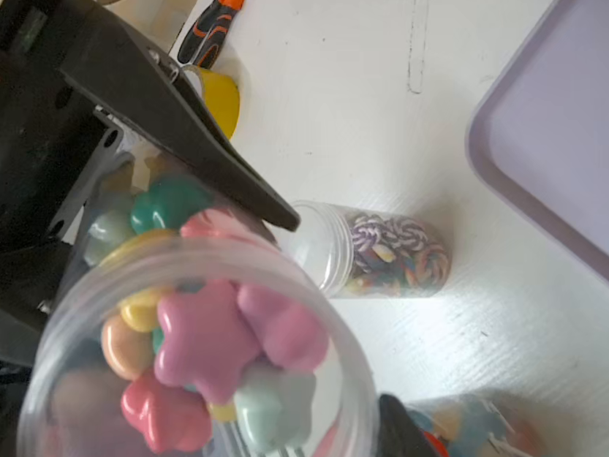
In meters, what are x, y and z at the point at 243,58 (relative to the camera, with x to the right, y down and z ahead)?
(-0.067, -0.178, 0.535)

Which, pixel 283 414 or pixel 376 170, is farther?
pixel 376 170

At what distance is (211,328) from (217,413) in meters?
0.015

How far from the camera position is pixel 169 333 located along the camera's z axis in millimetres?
95

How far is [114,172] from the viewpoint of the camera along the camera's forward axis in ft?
0.458

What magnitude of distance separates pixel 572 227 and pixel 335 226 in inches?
5.23

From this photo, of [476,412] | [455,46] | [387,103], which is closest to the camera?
[476,412]

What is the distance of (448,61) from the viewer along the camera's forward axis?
0.374 meters

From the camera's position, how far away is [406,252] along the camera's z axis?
0.339m

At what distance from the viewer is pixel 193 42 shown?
58.3 centimetres

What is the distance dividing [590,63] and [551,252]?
10.2cm

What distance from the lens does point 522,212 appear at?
0.331 meters

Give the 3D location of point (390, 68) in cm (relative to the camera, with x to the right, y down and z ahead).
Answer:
(6.5, -12.0, 40.6)

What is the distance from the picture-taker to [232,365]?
0.099 m

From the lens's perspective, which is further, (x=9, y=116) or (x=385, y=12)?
(x=385, y=12)

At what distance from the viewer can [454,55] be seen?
14.66 inches

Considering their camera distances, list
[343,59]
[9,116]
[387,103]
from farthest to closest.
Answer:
[343,59] > [387,103] > [9,116]

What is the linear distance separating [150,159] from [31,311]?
0.183ft

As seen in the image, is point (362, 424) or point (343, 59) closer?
point (362, 424)

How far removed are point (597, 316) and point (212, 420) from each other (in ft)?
0.902

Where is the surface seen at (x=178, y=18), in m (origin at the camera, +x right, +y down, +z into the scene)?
(-0.187, -0.296, 0.695)

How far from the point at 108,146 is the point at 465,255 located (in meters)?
0.269

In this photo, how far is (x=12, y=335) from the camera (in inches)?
5.17
